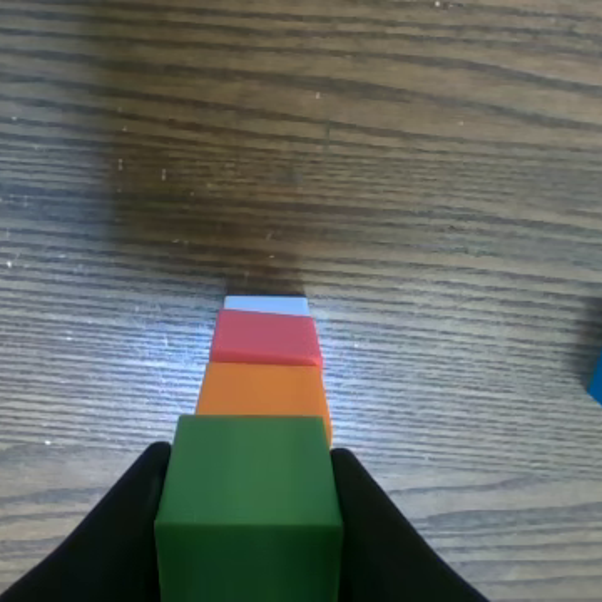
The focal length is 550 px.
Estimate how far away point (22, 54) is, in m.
0.153
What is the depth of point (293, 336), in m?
0.133
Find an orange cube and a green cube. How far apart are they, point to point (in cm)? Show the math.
Orange cube: at (246, 390), depth ≈ 11.0 cm
Green cube: at (246, 517), depth ≈ 7.6 cm
Difference in the image plane ≈ 1.2 cm
Depth difference = 11.0 - 7.6 = 3.4 cm
Total distance = √(difference in the image plane² + depth difference²) = √(1.2² + 3.4²) = 3.6 cm
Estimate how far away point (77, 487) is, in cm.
19.9
